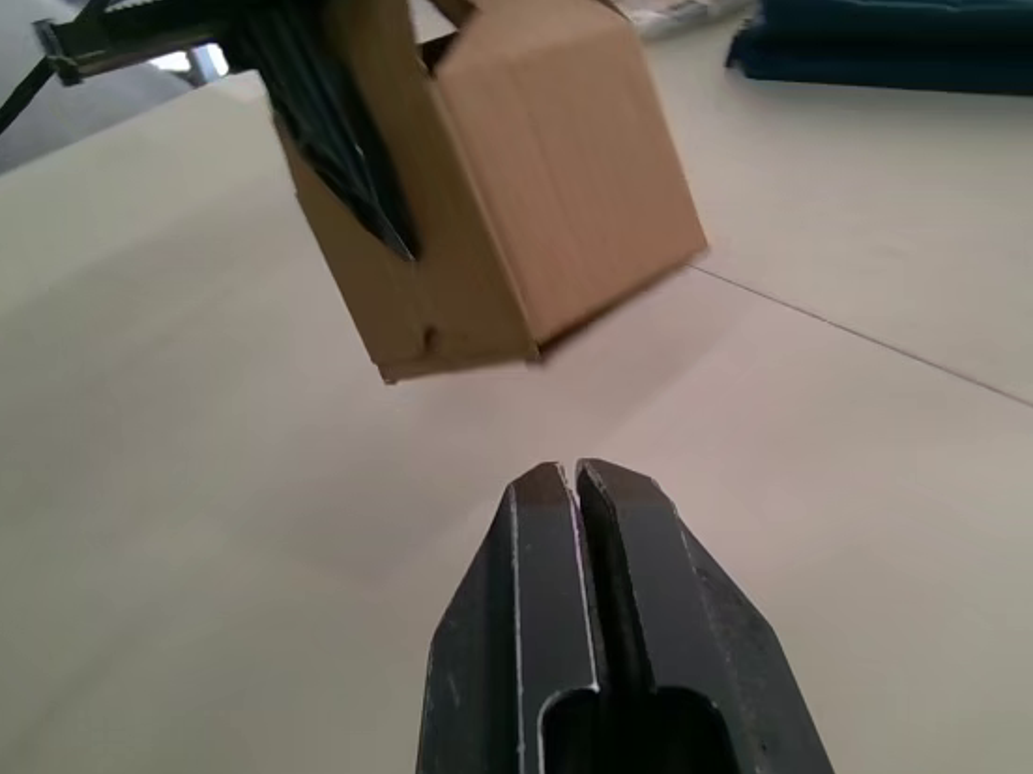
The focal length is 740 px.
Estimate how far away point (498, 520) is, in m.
0.079
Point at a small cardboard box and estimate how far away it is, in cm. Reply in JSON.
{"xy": [521, 124], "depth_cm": 17.2}
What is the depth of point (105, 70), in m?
0.182
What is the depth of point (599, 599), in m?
0.073
